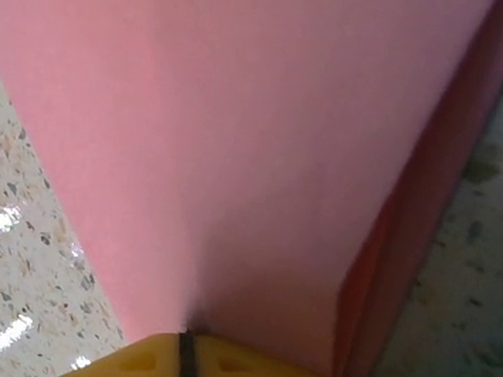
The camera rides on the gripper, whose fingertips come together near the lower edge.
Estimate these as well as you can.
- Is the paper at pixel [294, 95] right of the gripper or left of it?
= right
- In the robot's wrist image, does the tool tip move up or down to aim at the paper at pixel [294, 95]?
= up
